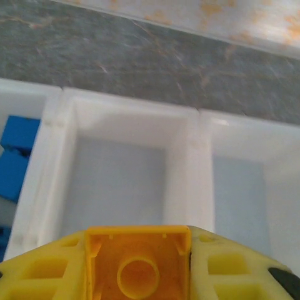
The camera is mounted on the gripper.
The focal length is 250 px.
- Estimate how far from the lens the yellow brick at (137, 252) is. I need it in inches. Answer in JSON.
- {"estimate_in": 3.5}
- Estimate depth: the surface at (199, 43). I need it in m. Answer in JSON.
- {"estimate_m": 0.368}
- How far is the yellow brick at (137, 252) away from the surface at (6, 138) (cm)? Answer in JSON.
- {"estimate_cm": 19.4}
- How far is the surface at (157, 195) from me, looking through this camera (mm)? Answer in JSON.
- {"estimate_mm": 265}
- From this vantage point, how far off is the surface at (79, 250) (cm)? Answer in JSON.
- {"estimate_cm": 7.2}
